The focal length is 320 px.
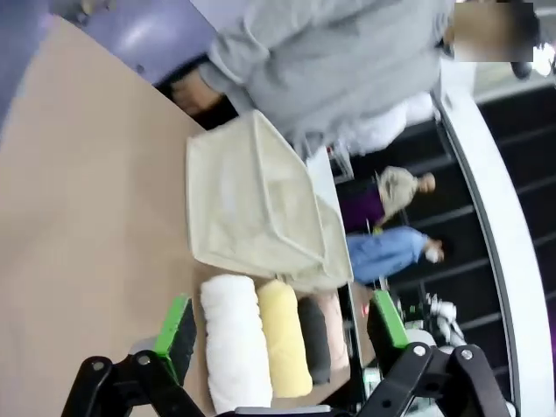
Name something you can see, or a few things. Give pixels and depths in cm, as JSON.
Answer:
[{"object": "white towel", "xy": [235, 336], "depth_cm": 40.2}, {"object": "basket", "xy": [251, 209], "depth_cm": 43.7}]

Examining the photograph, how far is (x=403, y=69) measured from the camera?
2.292 feet

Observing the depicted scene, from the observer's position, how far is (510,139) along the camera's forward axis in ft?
11.80

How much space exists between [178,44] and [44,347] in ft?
7.04

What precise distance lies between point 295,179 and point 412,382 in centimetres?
65.9

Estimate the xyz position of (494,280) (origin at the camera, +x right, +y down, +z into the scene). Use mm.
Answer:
(2817, 921, 3387)

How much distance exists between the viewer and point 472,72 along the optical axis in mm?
3463

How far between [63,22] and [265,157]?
454 millimetres

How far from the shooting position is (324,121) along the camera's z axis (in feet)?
2.60

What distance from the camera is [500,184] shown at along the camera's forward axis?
3546 mm

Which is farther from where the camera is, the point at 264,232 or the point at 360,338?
the point at 360,338

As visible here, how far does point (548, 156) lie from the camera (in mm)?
3246

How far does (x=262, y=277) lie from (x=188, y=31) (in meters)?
2.13

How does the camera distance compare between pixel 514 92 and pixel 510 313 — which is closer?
pixel 510 313

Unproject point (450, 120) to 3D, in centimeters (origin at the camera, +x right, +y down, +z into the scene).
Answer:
(255.7, -132.1, 411.2)

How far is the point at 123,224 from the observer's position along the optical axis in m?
0.35

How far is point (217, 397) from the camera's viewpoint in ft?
1.22

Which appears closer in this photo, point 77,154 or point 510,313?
point 77,154
